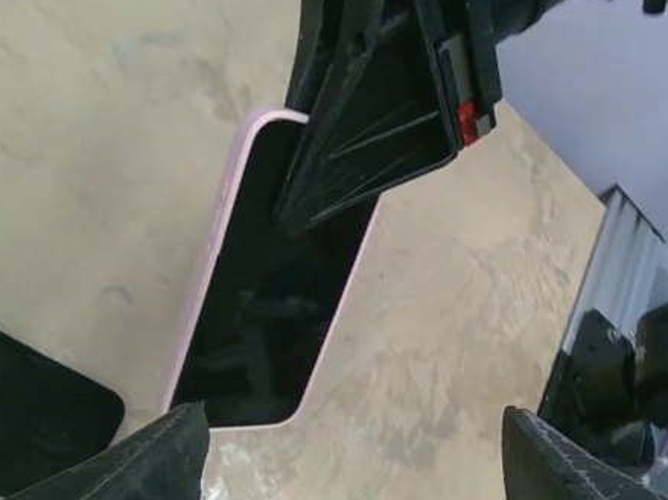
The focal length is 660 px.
Query: How much more must the gripper move forward for its fingers to be level with the pink phone case near <259, 117> in m? Round it. Digits only.
Result: 0.14
Query: left or right of the jaws: the pink phone case near <259, 117>
Result: left
